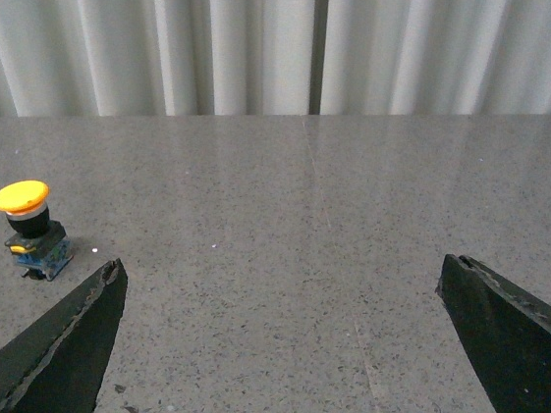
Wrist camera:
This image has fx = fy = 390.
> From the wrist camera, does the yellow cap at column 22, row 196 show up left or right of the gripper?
left
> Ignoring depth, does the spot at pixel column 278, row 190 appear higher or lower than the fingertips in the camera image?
higher
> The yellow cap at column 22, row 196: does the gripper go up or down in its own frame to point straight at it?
down
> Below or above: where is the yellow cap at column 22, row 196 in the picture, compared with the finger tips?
above
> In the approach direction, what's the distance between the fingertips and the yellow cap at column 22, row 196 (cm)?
17.0 cm
